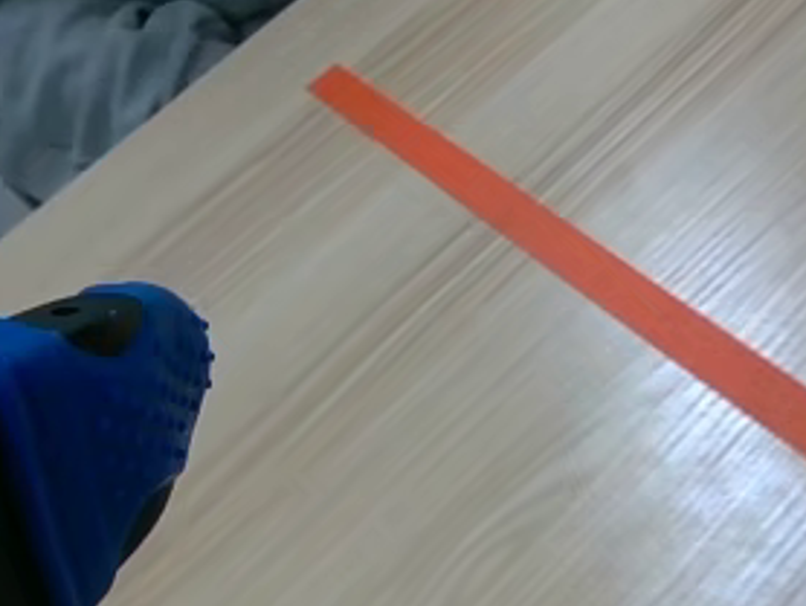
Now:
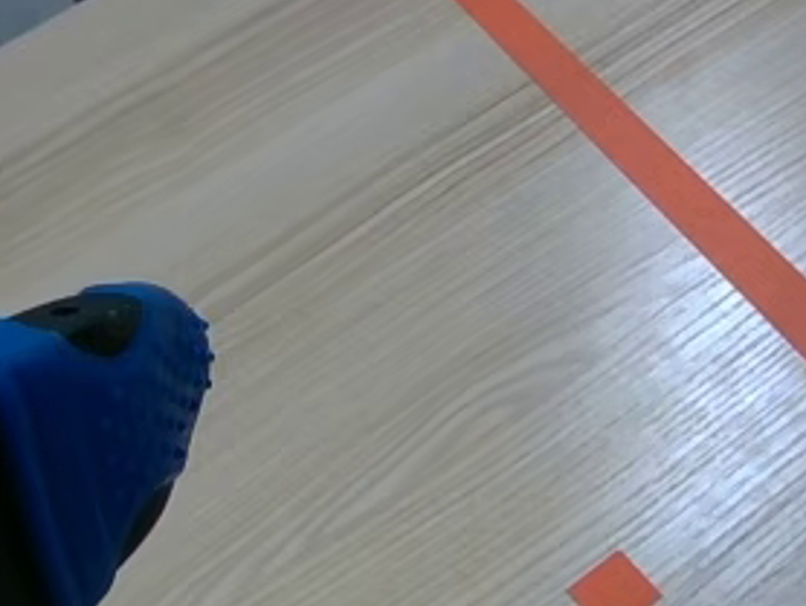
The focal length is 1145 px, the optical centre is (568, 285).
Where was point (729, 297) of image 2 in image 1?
[703, 396]
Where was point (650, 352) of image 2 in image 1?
[638, 465]
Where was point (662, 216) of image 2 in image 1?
[625, 327]
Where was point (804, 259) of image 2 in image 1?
[769, 345]
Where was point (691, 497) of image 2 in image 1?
[702, 604]
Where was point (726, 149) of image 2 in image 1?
[675, 250]
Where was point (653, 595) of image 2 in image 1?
out of view
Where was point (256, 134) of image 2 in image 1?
[220, 316]
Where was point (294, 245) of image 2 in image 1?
[274, 419]
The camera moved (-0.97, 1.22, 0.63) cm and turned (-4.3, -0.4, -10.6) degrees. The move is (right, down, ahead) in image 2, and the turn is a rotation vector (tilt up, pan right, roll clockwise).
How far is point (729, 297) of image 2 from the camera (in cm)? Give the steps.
Same point in image 1: (703, 396)
Lens distortion: small
Corrected for the turn = (703, 396) rotated by (4.3, 0.4, 10.6) degrees = (696, 334)
Shift in y = 334 − 297 = 37 px
Pixels from centre = 334 − 285 = 49 px
Depth = (focal length × move down − pixels from centre × move ahead) / shift = (1145 × 1.22 − 49 × 0.63) / 37 = (1396.9 − 30.87) / 37 = 1366.03 / 37 = 36.9 cm
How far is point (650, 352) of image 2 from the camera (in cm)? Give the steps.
Same point in image 1: (638, 465)
Lens distortion: small
Corrected for the turn = (638, 465) rotated by (4.3, 0.4, 10.6) degrees = (619, 389)
Shift in y = 389 − 352 = 37 px
Pixels from centre = 389 − 285 = 104 px
Depth = (focal length × move down − pixels from centre × move ahead) / shift = (1145 × 1.22 − 104 × 0.63) / 37 = (1396.9 − 65.52) / 37 = 1331.38 / 37 = 36.0 cm
